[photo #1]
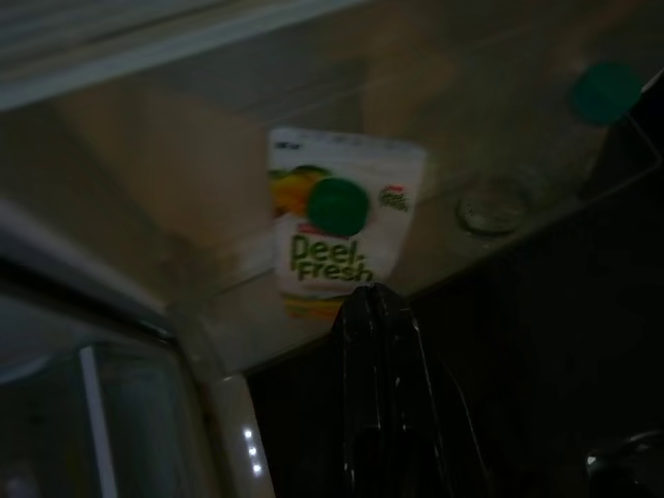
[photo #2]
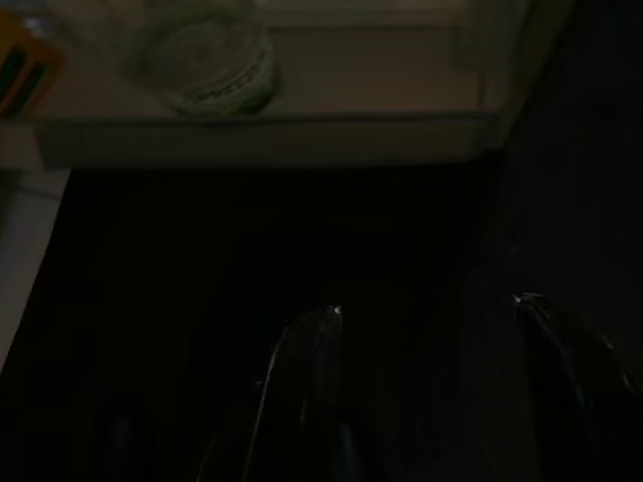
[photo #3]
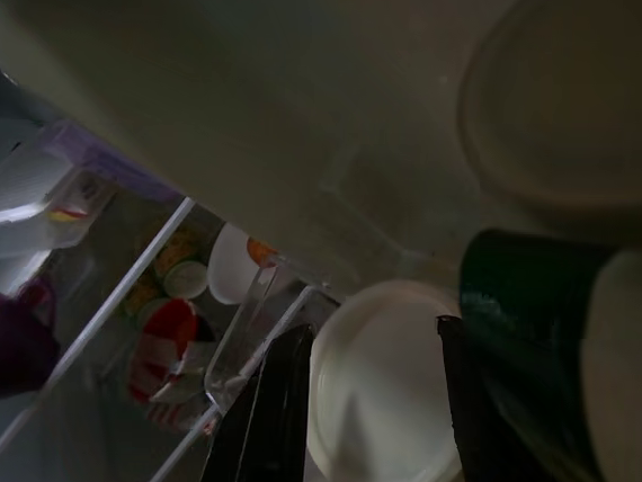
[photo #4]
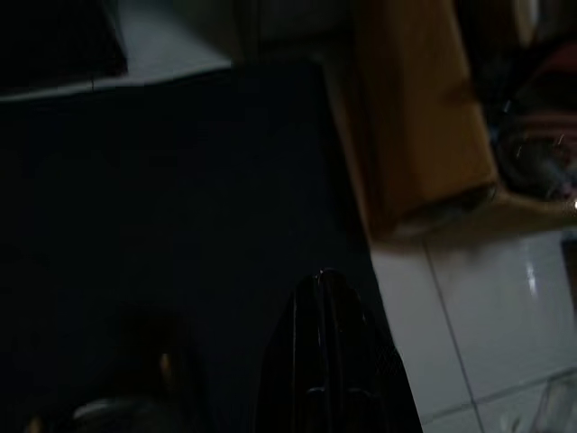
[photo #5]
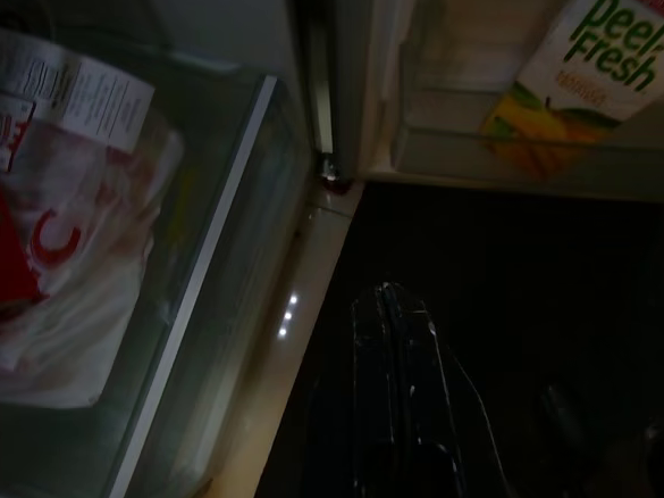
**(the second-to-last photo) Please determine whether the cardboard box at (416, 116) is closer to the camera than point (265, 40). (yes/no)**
Yes

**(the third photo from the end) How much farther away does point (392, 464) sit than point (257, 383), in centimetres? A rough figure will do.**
3 centimeters

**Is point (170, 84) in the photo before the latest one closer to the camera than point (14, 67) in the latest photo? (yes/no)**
No

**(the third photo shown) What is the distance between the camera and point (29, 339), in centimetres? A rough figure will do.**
39 centimeters

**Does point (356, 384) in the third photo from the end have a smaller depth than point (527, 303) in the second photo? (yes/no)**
No

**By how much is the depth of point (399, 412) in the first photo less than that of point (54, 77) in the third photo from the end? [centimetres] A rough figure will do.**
6 centimeters

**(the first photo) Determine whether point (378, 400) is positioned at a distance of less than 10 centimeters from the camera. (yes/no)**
Yes

